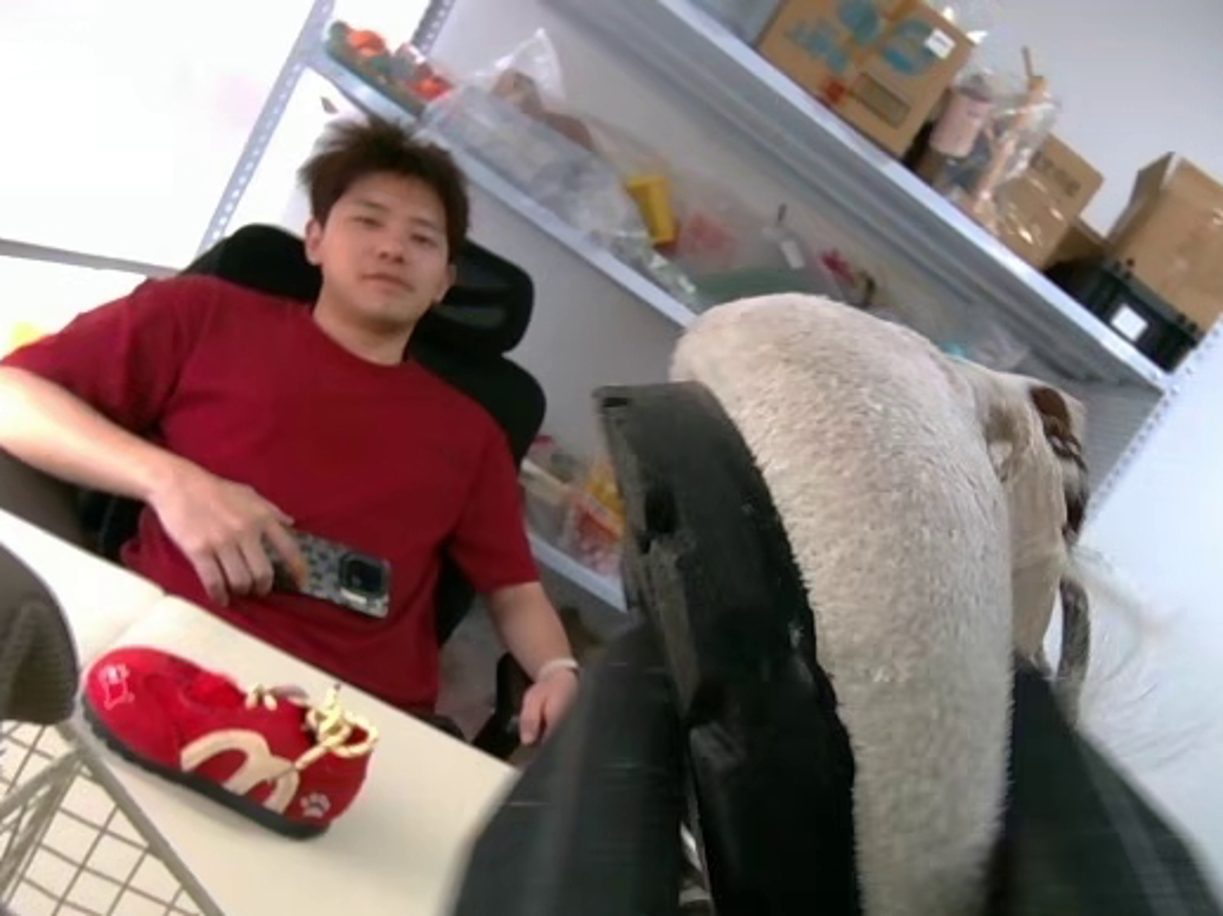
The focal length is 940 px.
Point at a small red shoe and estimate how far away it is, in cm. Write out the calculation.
Position in the image: (273, 756)
Edges: (97, 660), (360, 786)
Size in pixels = √((360 − 97)² + (786 − 660)²) = 292 px
Real size ≈ 16.4 cm
Distance from the camera = focal length × real size / size in pixels = 940 × 16.4 / 292 = 52.8 cm
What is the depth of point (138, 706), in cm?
50.5
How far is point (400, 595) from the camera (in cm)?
113.1
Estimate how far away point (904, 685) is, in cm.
6.3
